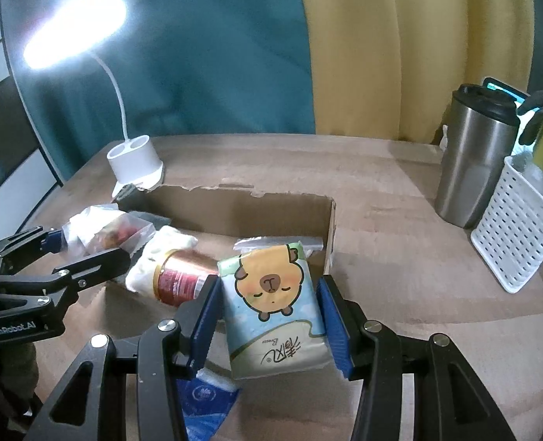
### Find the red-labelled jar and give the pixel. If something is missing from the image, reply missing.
(179, 278)

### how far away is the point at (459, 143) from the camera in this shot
Estimated at 0.186m.

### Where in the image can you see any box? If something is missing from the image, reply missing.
(249, 211)

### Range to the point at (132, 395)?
Estimated at 0.145m.

